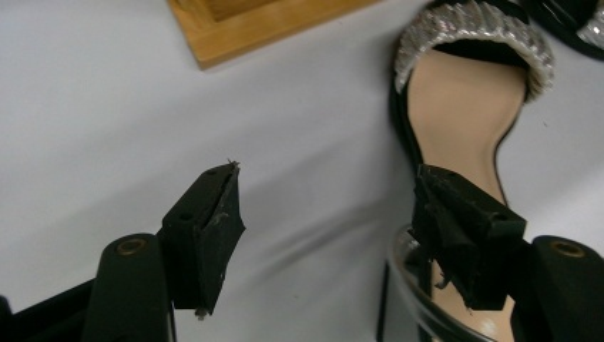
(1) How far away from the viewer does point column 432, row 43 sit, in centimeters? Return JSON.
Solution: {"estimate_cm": 17.5}
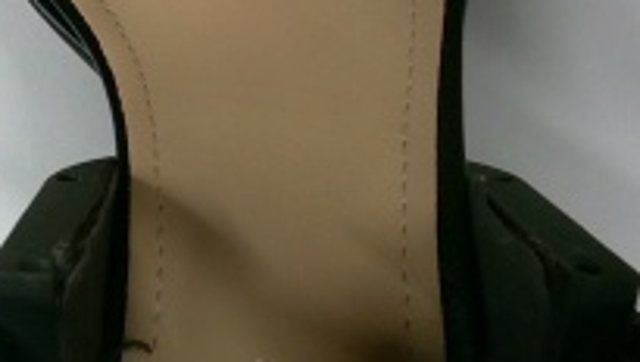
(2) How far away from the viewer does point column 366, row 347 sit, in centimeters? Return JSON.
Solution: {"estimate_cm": 8.6}
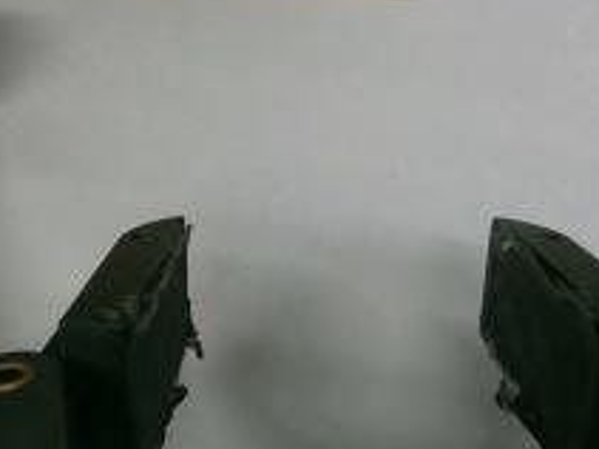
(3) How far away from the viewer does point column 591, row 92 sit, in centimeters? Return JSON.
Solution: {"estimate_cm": 14.4}
